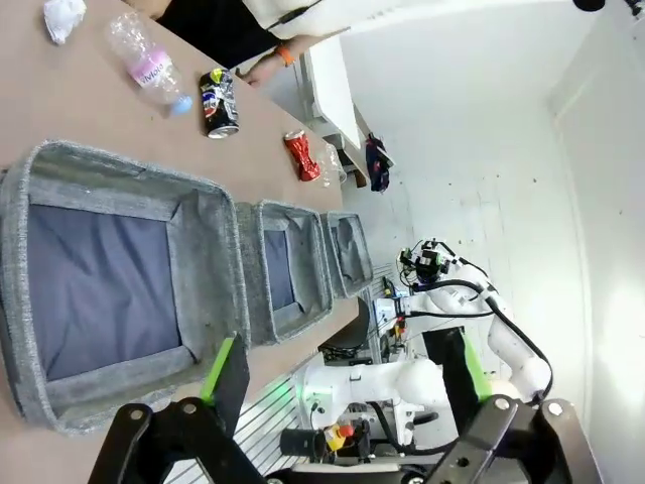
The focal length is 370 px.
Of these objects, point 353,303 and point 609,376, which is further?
point 609,376

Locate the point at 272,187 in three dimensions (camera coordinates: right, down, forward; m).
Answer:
(-0.117, -0.129, 0.765)

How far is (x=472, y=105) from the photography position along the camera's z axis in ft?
11.046

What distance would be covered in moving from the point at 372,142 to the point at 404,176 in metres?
1.080

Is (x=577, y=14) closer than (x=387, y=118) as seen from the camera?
Yes

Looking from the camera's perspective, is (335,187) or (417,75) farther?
(417,75)

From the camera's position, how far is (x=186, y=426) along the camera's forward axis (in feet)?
0.289

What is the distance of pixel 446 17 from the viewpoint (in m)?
1.924

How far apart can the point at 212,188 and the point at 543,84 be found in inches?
139.91

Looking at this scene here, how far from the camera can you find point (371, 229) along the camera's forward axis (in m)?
3.928

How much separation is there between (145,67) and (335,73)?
136.4 centimetres

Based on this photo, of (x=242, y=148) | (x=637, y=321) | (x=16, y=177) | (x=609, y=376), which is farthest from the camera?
(x=609, y=376)

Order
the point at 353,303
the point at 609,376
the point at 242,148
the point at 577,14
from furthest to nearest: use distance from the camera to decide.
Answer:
the point at 609,376, the point at 577,14, the point at 353,303, the point at 242,148

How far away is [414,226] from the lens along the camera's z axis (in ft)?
12.412

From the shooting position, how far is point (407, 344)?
8.673 feet

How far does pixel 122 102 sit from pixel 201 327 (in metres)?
0.308

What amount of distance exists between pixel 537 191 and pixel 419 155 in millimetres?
1325

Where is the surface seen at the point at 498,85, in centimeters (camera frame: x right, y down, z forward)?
(157.6, -149.6, 287.8)

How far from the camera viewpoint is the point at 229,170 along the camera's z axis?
61.0 centimetres

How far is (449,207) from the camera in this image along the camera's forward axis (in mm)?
3660

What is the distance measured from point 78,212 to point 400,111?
141.10 inches

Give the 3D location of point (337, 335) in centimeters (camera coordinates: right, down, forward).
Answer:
(4.7, 42.4, 172.9)

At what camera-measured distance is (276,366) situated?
0.660 meters
